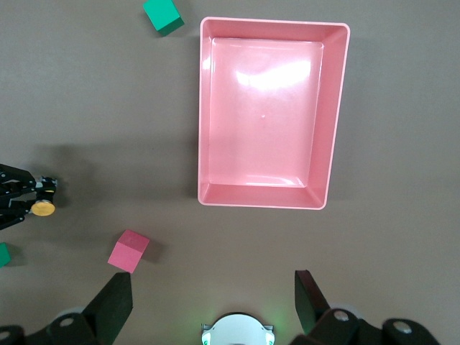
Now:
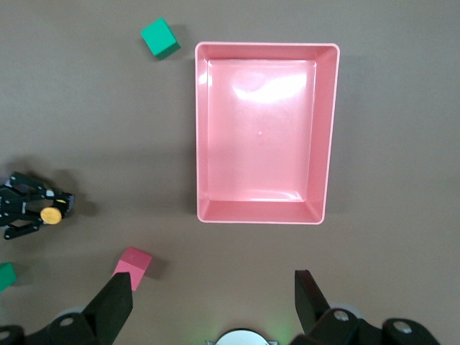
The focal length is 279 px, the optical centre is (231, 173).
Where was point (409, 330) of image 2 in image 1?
on the gripper
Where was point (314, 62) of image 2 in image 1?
[321, 44]
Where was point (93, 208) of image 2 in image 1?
[90, 189]
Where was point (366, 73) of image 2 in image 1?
[374, 58]
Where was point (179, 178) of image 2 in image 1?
[179, 161]
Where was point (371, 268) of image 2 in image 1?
[369, 255]
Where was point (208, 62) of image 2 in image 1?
[213, 40]
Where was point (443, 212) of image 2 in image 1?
[443, 201]
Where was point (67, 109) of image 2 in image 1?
[63, 86]
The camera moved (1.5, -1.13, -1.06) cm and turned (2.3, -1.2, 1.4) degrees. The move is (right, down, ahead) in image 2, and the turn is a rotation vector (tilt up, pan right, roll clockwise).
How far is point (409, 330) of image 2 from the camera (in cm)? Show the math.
In image 1: it moves with the camera, so can't triangulate
Estimated depth ≈ 9.2 cm
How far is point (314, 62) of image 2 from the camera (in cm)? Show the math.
In image 1: (321, 44)
Lens distortion: small
Corrected for the turn = (321, 44) rotated by (-2.3, 1.2, -1.4) degrees = (323, 54)
Parallax in x = 323 − 314 = 9 px, too small to triangulate
Estimated depth ≈ 55.1 cm
